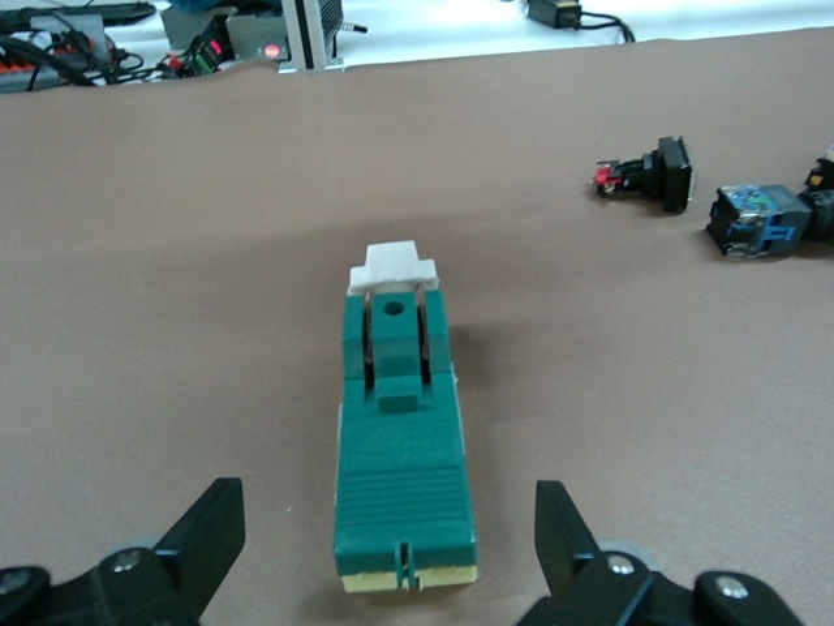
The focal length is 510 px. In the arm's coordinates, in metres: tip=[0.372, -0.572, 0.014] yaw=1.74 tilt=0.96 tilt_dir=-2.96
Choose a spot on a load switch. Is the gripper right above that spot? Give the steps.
Load switch: at (398, 442)
Going straight down, the gripper lands at: (389, 509)
Error right in the picture ≈ 0.004 m
Error up in the picture ≈ 0.021 m
Picture right, in the arm's axes = (cos(yaw), sin(yaw)) = (cos(1.74), sin(1.74)) = (-0.168, 0.986)
Picture up, in the arm's axes = (-sin(yaw), cos(yaw)) = (-0.986, -0.168)
Move = error right × picture right + error up × picture up = 0.004 × (-0.168, 0.986) + 0.021 × (-0.986, -0.168) = (-0.021, 0.000) m
Goal = tip + move = (0.372, -0.572) + (-0.021, 0.000) = (0.351, -0.572) m
Length of the move = √((-0.021)² + 0.000²) = 0.021 m
Lined up (within 0.02 m)? 0.021 ≥ 0.02, so no
